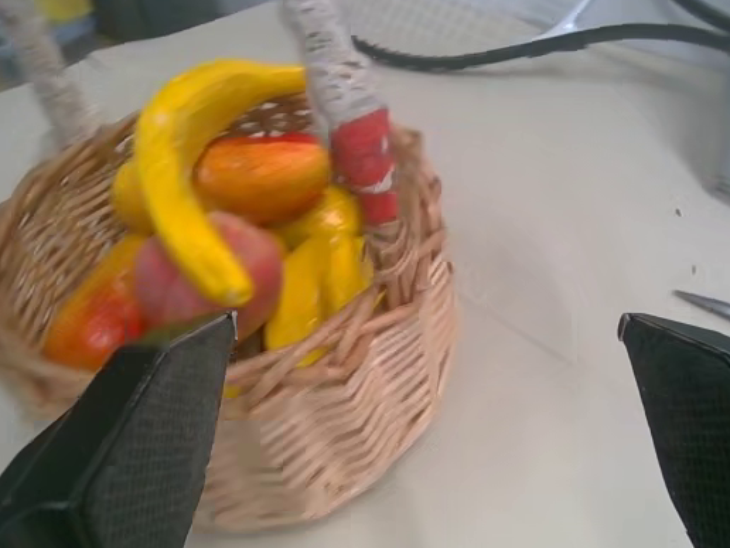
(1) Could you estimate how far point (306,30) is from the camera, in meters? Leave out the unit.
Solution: 0.142
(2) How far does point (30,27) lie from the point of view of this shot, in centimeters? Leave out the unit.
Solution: 24.0
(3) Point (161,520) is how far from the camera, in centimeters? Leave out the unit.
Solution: 7.0
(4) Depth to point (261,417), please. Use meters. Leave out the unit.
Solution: 0.178
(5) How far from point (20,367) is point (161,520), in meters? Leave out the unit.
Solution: 0.147
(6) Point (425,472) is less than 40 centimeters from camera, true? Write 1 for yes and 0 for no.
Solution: 1
